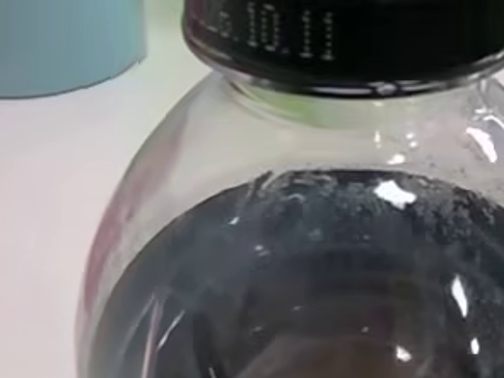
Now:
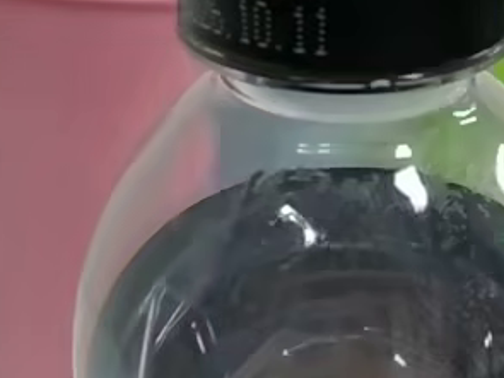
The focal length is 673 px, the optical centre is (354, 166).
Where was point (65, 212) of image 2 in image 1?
out of view
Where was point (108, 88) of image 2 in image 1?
out of view
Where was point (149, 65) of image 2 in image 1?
out of view
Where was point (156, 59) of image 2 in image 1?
out of view
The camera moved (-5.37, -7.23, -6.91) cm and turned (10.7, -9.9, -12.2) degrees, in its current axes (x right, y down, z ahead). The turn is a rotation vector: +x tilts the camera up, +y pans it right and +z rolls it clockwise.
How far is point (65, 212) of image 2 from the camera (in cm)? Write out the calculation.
Match in image 1: out of view, so can't triangulate
Estimated depth ≈ 32.6 cm
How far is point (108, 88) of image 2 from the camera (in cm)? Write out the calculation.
Match in image 1: out of view, so can't triangulate
Estimated depth ≈ 30.7 cm
